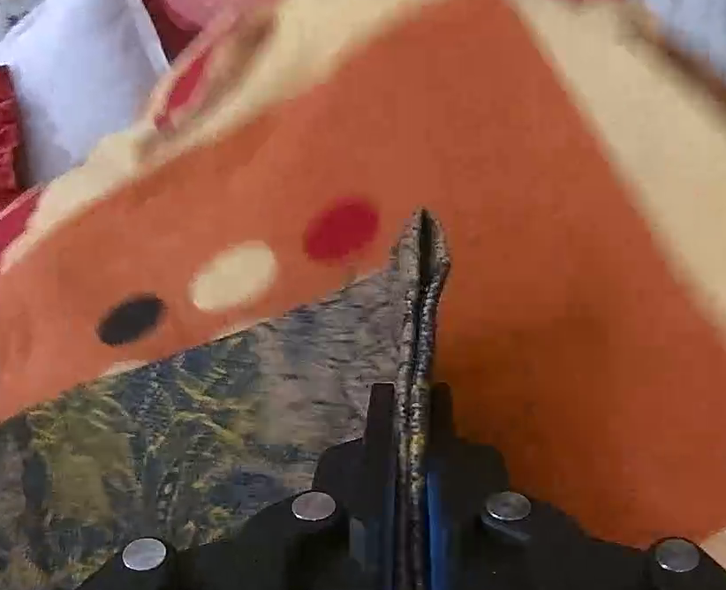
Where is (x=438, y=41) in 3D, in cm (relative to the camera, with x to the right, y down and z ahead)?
(3.4, -12.0, 23.5)

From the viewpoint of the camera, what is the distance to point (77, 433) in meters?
0.210

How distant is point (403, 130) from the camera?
231 millimetres

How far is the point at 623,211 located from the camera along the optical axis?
18.2cm

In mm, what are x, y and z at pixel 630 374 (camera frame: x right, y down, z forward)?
(81, 25, 151)

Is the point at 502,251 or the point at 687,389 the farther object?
the point at 502,251

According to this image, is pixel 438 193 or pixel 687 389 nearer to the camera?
pixel 687 389

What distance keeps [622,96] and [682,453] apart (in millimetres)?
149

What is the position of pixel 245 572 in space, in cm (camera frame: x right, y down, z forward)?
(-1.7, 3.9, 6.8)

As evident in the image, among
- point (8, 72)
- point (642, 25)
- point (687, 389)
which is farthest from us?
point (8, 72)

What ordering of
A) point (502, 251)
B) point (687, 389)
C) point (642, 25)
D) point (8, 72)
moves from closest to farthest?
point (687, 389) → point (502, 251) → point (642, 25) → point (8, 72)

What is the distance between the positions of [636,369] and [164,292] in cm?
19.7

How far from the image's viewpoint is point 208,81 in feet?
1.143

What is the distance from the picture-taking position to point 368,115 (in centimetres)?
24.0

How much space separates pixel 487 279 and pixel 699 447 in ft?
0.308

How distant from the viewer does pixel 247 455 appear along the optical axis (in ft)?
0.580

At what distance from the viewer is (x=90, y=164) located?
36.9cm

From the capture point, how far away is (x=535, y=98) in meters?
0.211

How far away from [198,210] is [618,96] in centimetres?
20.0

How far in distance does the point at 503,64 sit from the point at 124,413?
0.720 ft

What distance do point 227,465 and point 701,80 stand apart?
25.3 cm

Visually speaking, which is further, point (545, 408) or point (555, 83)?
point (555, 83)

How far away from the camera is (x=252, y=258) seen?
235 millimetres
